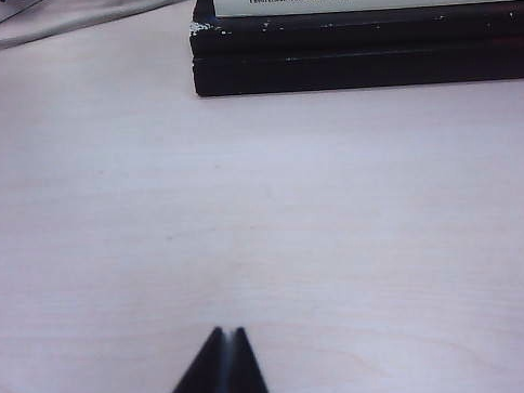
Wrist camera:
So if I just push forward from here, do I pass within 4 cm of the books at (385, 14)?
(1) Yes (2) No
2
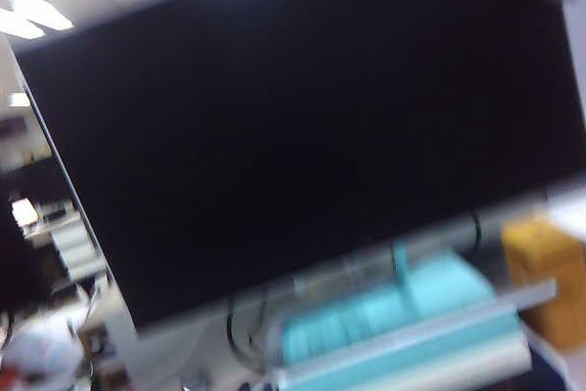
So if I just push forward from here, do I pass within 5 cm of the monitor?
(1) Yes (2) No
2
